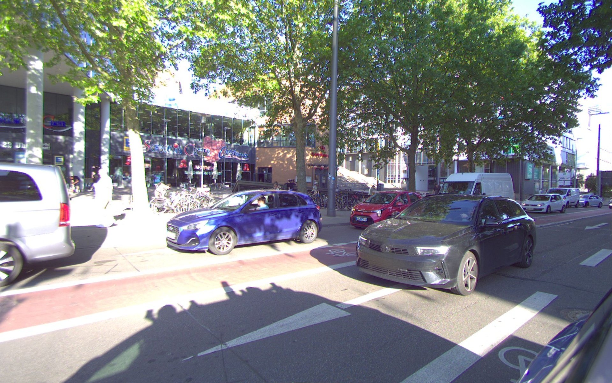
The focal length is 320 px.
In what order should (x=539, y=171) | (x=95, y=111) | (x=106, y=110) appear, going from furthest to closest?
(x=539, y=171), (x=95, y=111), (x=106, y=110)

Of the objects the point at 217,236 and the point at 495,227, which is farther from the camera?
the point at 217,236

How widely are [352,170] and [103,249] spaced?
73.9 meters

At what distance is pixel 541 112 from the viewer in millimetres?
24168

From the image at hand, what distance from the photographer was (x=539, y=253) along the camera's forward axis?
7.53 m

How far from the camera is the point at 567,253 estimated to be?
7.63 metres

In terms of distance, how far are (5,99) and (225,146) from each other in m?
23.7

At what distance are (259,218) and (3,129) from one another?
117 feet

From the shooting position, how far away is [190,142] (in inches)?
1604

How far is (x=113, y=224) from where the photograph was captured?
10.4 meters

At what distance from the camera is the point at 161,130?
3998cm

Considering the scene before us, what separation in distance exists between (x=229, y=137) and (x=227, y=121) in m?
3.18

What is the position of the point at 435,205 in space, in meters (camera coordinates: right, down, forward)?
(2.72, 0.34, 6.46)

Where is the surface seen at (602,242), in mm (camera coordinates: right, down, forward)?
(8870, 1536, 9347)

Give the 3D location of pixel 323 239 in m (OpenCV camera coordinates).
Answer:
(0.65, 1.48, 9.38)

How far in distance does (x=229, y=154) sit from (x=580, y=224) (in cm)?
3781

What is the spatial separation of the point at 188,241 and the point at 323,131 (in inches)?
498

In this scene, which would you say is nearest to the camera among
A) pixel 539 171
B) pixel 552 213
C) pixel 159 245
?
pixel 159 245

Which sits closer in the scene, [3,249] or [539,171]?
[3,249]

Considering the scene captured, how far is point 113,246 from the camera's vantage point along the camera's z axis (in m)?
7.74

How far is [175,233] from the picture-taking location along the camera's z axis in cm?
714

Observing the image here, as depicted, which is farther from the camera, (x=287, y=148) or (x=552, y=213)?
(x=287, y=148)

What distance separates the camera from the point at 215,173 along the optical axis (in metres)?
39.7
